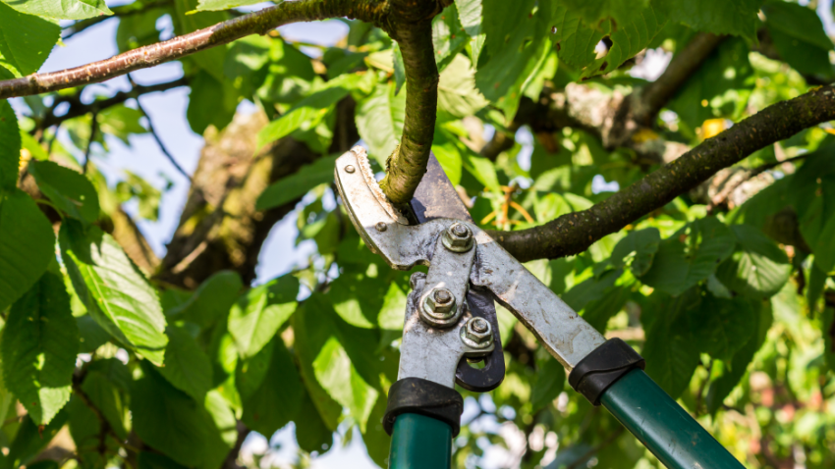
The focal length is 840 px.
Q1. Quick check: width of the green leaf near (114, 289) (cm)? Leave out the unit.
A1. 4.1

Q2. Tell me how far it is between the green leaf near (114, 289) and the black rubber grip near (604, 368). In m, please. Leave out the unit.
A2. 0.314

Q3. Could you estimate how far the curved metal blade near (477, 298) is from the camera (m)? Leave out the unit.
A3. 0.448

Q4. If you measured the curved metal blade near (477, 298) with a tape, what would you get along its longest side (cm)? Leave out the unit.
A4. 14.0

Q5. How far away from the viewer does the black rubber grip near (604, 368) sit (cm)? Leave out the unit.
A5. 40.8

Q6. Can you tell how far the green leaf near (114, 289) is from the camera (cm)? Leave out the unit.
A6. 53.5

